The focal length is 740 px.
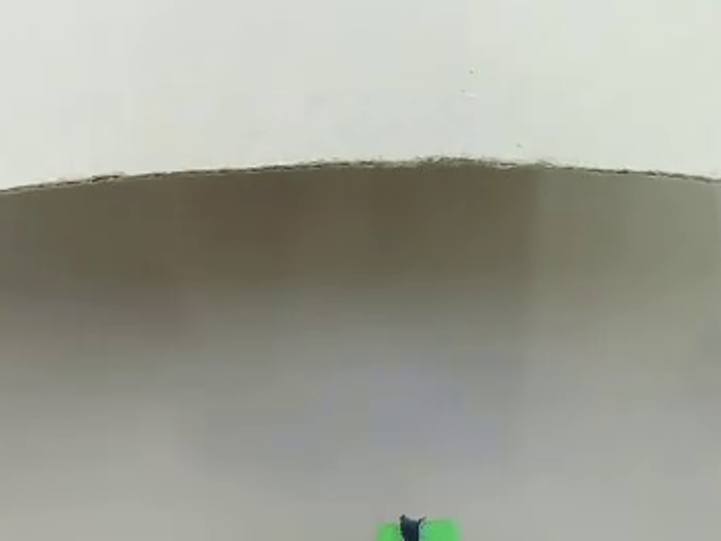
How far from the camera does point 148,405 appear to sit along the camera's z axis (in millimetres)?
258

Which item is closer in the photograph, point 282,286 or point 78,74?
point 78,74

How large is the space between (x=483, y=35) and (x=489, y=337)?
5.27 inches

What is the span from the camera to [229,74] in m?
0.156

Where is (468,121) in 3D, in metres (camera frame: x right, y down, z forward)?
(0.022, -0.031, 0.151)

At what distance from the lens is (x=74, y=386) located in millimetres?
259

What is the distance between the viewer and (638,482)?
0.256 metres

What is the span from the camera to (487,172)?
28.6cm

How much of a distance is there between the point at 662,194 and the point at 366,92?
0.180m

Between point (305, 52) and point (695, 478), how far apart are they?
214 millimetres

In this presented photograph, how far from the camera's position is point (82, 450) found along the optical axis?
253 mm

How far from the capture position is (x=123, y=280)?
0.270 m

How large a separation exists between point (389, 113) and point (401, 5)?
0.107 ft

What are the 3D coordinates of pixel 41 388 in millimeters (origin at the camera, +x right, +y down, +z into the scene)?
(-120, 42, 259)

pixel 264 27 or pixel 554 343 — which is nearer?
pixel 264 27

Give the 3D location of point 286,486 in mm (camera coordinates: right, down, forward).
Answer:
(-26, 76, 253)

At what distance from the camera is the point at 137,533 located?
0.247 meters

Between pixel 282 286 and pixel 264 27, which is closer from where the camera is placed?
pixel 264 27

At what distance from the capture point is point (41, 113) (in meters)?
0.152

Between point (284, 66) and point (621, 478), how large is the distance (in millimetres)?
194

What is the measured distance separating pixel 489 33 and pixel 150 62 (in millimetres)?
76
